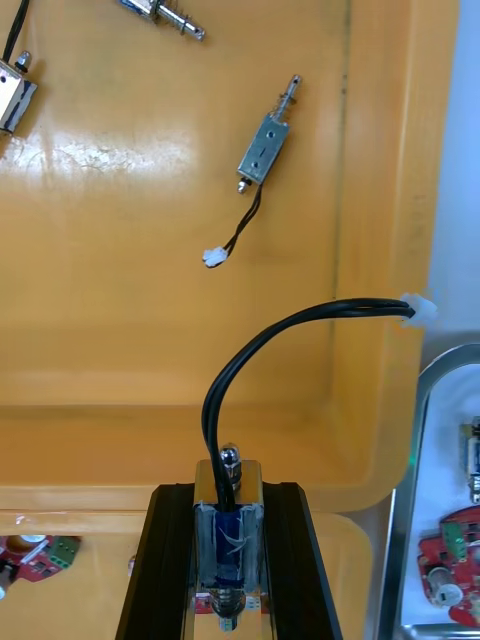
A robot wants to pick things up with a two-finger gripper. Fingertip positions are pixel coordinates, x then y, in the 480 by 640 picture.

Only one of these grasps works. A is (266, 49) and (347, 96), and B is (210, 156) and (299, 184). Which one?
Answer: B

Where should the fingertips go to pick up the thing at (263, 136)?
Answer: [[221, 155], [289, 182]]

